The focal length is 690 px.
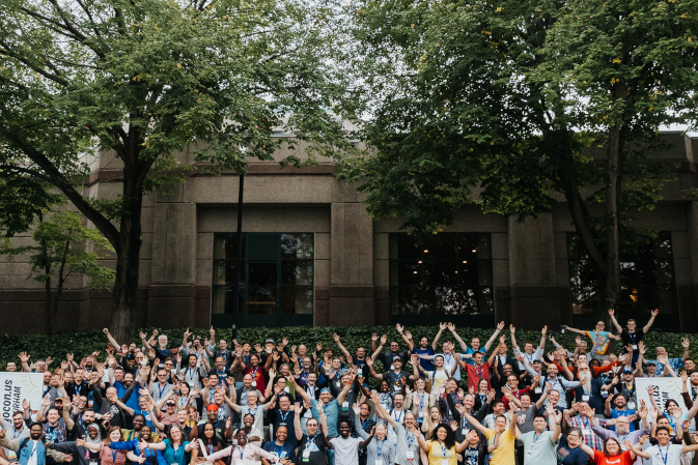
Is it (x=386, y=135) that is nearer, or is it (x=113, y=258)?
(x=386, y=135)

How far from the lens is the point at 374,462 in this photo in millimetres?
11291

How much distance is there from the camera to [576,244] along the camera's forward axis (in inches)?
1031

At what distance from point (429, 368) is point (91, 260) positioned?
14800 mm

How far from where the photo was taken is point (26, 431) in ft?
36.3

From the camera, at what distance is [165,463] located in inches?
425

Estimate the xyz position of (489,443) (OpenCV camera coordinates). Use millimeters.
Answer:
(2168, 3282, 11066)

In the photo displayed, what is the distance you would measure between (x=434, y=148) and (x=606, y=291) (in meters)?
6.16

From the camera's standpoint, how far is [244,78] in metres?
16.8

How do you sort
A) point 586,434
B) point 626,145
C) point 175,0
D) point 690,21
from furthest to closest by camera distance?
point 626,145 → point 175,0 → point 690,21 → point 586,434

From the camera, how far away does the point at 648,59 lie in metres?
14.4

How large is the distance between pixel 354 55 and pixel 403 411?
12203 mm

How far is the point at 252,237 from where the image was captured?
2641 cm

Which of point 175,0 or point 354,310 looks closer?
point 175,0

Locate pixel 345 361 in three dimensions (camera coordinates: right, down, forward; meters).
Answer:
(-0.09, 3.09, 16.74)

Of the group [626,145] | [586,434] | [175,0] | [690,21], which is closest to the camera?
[586,434]

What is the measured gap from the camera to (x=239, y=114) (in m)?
16.9

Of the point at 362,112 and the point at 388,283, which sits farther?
the point at 388,283

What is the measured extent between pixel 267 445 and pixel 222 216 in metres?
16.0

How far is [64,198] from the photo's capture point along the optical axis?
87.3ft

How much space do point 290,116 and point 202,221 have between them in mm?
8697

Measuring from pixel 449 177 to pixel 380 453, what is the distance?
10.7 m

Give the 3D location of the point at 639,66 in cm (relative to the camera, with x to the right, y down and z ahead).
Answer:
(643, -370, 1545)
